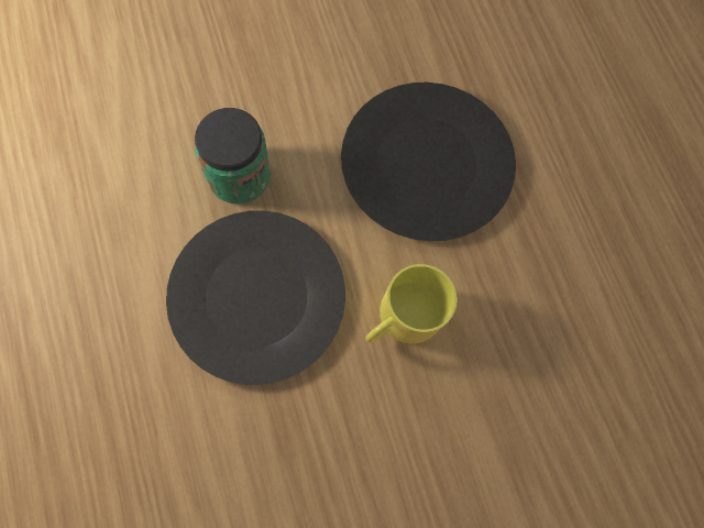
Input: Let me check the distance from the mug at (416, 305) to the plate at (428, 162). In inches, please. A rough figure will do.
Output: roughly 8 in
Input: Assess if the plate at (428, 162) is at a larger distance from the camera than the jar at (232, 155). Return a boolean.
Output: true
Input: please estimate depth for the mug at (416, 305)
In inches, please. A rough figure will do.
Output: roughly 32 in
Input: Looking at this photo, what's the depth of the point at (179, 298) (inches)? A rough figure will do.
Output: roughly 31 in
